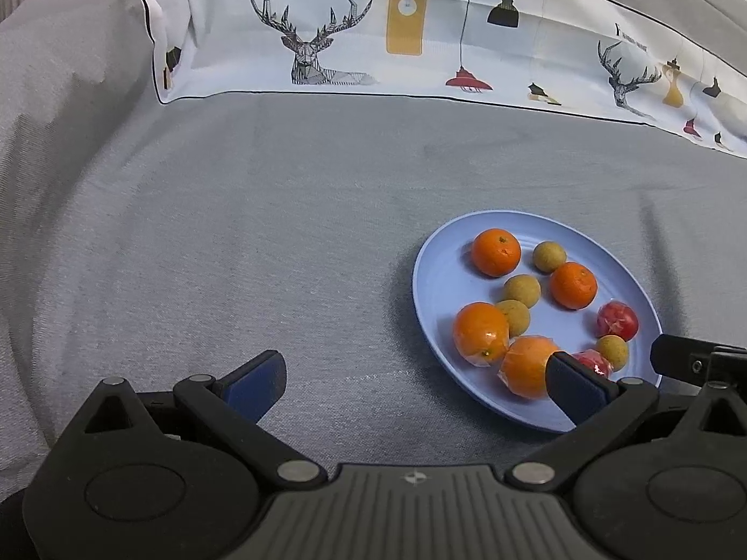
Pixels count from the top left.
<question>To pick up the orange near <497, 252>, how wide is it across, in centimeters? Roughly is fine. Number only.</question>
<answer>4</answer>
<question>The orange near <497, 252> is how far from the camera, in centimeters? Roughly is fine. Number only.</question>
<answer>29</answer>
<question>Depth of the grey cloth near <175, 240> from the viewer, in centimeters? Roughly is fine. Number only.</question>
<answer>27</answer>
